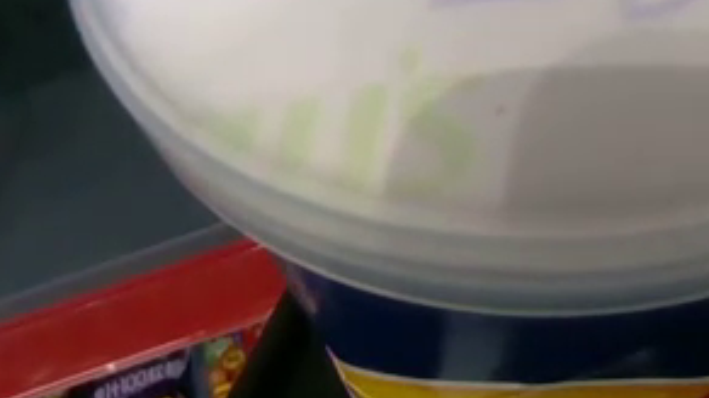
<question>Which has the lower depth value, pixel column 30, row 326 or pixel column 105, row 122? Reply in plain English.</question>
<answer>The closer one is pixel column 30, row 326.</answer>
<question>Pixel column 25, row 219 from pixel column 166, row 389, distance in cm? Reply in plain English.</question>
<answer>Roughly 42.4 centimetres.</answer>
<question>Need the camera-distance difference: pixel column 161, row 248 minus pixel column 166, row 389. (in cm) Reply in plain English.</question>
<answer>Estimated -42.4 centimetres.</answer>
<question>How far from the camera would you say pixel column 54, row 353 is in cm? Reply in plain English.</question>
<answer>The depth is 36.4 centimetres.</answer>
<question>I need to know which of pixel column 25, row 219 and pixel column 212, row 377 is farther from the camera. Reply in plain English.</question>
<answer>pixel column 212, row 377</answer>
